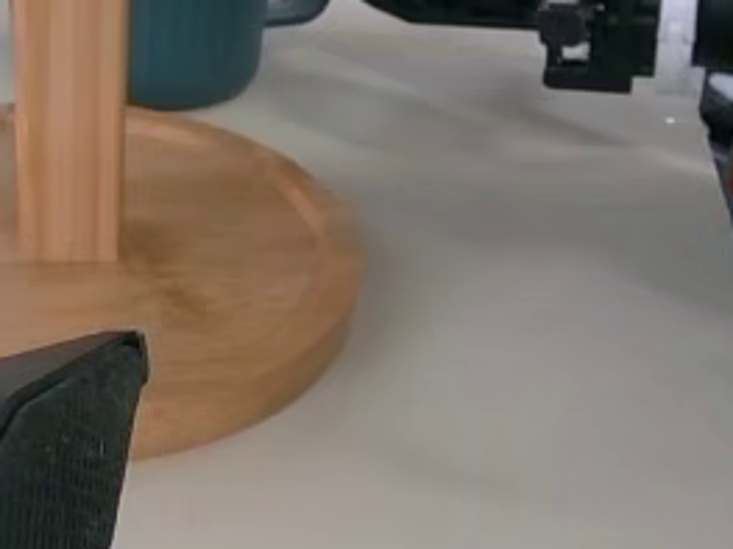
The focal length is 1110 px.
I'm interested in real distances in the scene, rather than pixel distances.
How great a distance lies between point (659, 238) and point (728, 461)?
3.91 inches

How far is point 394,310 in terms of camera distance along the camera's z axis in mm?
297

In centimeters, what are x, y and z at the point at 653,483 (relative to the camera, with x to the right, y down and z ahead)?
(6.7, 4.9, 25.1)

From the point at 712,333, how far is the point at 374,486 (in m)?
0.117

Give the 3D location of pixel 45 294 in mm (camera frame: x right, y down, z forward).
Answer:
(-69, 4, 243)

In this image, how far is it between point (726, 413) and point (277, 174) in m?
0.133

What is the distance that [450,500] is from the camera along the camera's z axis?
240 millimetres

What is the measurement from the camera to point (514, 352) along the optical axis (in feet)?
0.947

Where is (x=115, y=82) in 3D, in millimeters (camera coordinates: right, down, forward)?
(-51, -39, 226)

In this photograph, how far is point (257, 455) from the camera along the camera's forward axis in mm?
240

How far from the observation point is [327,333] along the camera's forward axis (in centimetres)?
25.7

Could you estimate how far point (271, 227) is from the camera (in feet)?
0.932

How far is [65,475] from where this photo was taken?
8.4 centimetres

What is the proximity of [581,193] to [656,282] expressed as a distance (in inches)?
2.00

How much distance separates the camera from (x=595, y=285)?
31.7 cm

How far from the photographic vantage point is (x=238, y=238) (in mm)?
276

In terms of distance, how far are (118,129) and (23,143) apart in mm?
21
